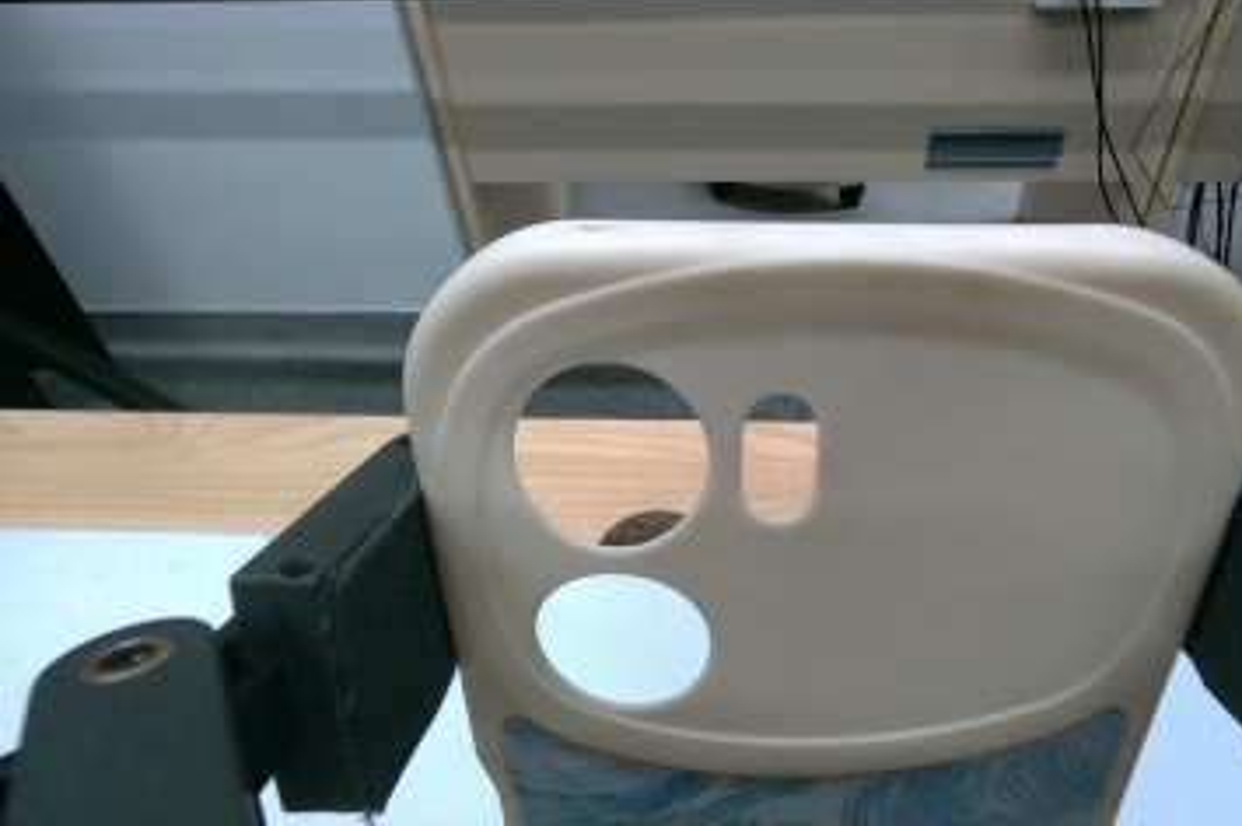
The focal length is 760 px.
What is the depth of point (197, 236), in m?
1.38
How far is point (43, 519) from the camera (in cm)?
33.1
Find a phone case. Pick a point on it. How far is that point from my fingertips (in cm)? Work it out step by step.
Where the fingertips would meet: at (800, 449), depth ≈ 11.2 cm
Phone case: at (841, 512), depth ≈ 7.6 cm
Forward = object depth − fingertip depth = 7.6 − 11.2 = -3.6 cm
Right of the fingertips ≈ 0.1 cm
Down from the fingertips ≈ 0.4 cm
Distance = √(forward² + right² + down²) = √((-3.6)² + 0.1² + 0.4²) = 3.6 cm
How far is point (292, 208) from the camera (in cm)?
133.6
